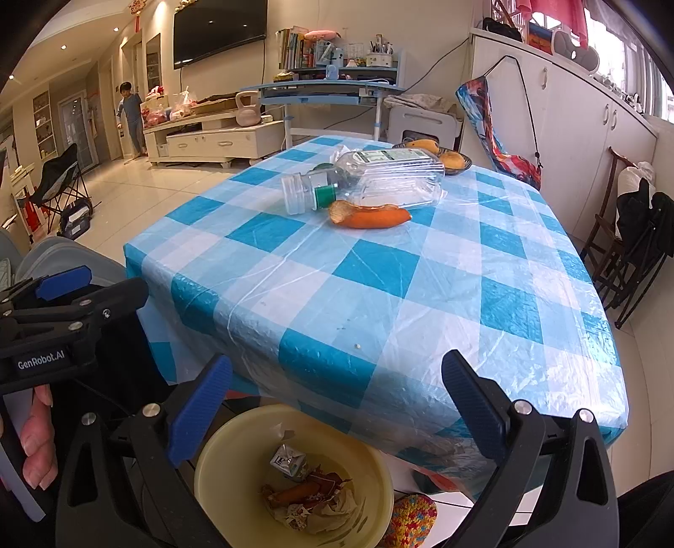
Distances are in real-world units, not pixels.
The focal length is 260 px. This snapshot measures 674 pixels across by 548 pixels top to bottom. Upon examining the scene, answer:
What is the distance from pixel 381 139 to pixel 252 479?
4.900 feet

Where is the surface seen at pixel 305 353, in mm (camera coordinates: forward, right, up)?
(138, -17, -39)

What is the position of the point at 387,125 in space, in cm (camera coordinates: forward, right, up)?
(120.8, 27.7, 85.9)

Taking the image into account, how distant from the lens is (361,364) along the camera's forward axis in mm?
131

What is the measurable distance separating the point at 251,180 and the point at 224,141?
5.002 feet

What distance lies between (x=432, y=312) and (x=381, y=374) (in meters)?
0.058

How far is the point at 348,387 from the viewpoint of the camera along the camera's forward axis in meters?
0.134

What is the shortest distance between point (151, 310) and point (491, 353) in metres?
0.304

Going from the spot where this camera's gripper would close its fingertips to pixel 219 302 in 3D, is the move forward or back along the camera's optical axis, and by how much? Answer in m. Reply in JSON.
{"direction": "forward", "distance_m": 0.030}

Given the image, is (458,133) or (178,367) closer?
(178,367)

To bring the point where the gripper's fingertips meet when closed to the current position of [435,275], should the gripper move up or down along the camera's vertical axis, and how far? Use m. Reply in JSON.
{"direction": "up", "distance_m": 0.042}

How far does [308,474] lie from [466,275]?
1.329 ft

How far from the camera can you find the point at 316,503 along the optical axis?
32.0 cm

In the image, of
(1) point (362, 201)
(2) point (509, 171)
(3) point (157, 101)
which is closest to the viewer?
(1) point (362, 201)

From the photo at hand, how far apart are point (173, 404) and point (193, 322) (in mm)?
129

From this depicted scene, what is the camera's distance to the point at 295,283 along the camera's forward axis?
0.574 ft

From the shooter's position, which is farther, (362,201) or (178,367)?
(178,367)

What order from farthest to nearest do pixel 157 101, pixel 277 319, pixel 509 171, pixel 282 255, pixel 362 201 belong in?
1. pixel 157 101
2. pixel 509 171
3. pixel 362 201
4. pixel 282 255
5. pixel 277 319

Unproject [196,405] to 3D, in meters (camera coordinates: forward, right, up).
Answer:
(0.074, -0.049, -0.043)

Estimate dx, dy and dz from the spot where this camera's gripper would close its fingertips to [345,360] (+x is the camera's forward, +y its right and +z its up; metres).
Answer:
(0.004, 0.003, -0.004)

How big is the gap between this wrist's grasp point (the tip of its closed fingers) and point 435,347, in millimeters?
56

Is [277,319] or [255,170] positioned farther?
[255,170]

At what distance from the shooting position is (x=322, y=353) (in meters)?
0.136

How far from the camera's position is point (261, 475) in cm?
33.1

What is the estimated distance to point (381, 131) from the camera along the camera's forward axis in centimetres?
123.4

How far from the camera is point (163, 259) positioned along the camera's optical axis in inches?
7.39

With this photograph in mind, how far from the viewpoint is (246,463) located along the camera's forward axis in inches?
11.08
